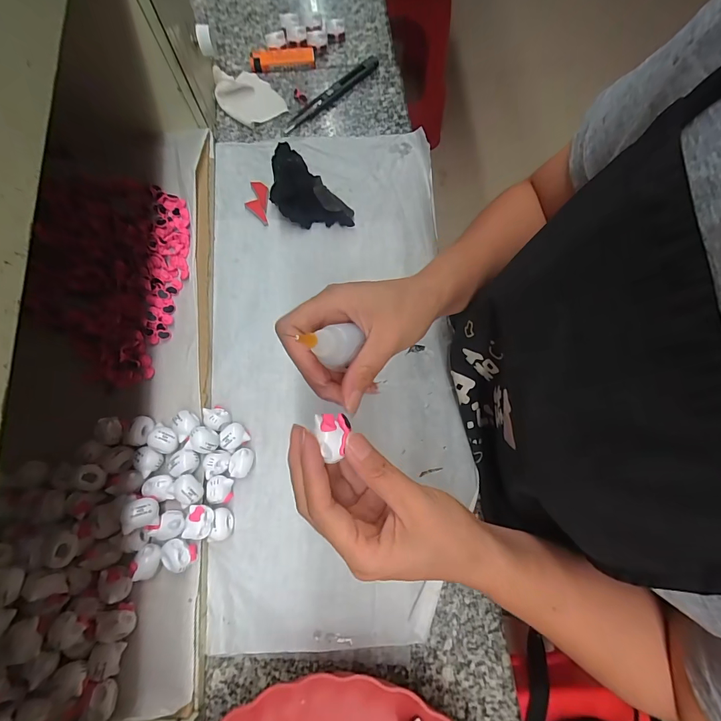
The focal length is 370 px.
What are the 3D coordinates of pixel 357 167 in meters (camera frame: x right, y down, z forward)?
(-0.003, -0.222, 0.430)

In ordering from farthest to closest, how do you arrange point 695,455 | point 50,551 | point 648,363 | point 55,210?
1. point 55,210
2. point 50,551
3. point 648,363
4. point 695,455

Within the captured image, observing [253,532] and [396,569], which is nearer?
[396,569]

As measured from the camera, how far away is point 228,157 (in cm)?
43.1

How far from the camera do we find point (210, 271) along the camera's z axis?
1.246 feet

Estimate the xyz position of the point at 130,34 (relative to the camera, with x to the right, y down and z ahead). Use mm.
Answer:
(-201, -285, 326)

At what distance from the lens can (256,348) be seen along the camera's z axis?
1.203 feet

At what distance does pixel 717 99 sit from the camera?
6.76 inches

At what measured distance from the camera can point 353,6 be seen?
0.51 metres

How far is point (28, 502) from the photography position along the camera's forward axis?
0.30 metres

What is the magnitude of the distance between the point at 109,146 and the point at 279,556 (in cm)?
45.2

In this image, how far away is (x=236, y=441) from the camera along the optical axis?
0.33 metres

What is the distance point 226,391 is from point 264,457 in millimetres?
75

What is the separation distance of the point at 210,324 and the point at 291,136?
245 mm

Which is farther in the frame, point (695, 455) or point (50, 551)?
point (50, 551)

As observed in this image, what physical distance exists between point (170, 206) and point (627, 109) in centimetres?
39.6

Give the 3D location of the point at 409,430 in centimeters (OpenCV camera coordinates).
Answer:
(4.6, 6.6, 35.1)

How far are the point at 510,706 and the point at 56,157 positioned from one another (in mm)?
661

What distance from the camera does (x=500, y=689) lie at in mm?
301

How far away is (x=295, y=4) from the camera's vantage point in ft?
1.66

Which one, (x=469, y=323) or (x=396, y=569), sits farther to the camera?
(x=469, y=323)

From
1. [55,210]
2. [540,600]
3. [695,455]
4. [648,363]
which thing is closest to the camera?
[695,455]

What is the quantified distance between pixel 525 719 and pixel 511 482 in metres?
0.47
